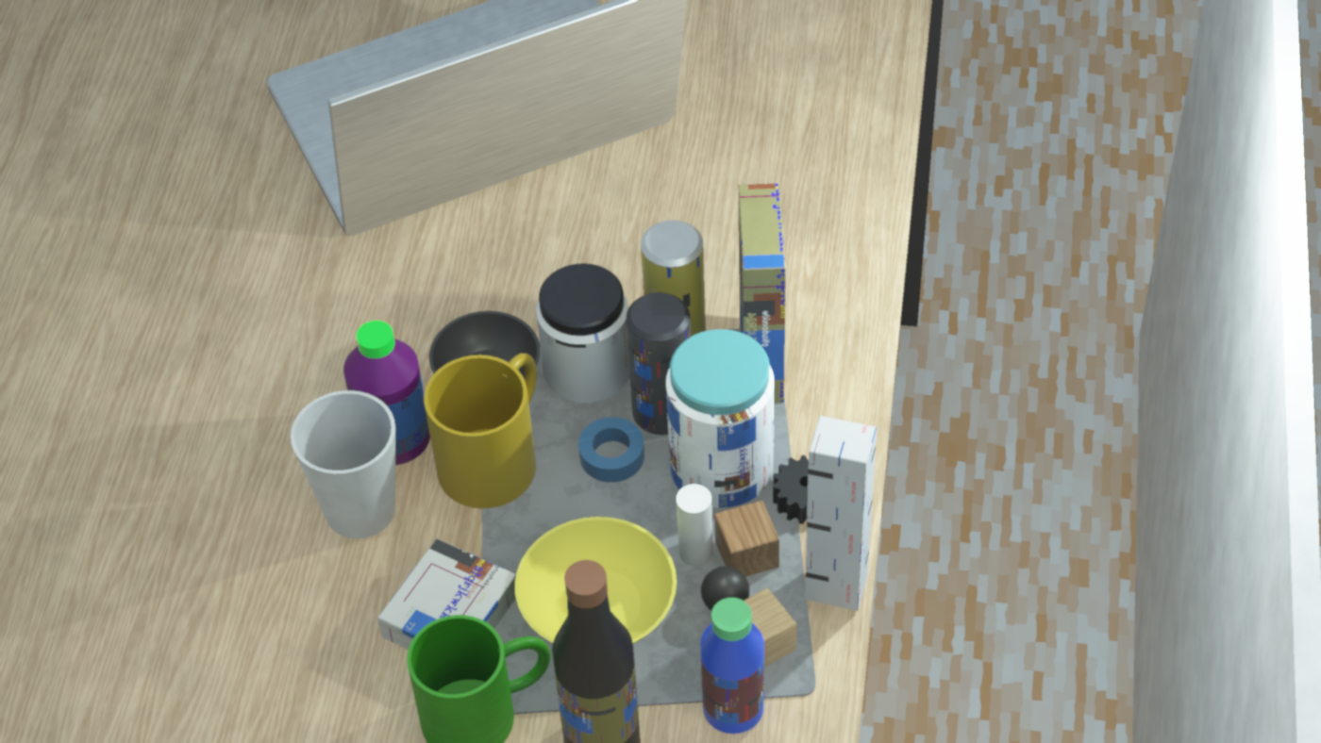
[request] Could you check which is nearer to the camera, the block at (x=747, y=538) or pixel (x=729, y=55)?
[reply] block at (x=747, y=538)
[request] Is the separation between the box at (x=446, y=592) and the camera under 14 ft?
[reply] yes
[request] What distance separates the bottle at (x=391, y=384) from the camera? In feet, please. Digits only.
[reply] 6.5
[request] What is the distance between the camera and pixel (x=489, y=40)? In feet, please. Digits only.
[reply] 7.7
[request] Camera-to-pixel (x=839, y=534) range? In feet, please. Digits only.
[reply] 6.1
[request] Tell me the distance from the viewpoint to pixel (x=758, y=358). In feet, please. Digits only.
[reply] 6.3
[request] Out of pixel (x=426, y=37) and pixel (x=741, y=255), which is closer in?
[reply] pixel (x=741, y=255)
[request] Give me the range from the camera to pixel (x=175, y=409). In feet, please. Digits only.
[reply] 6.9
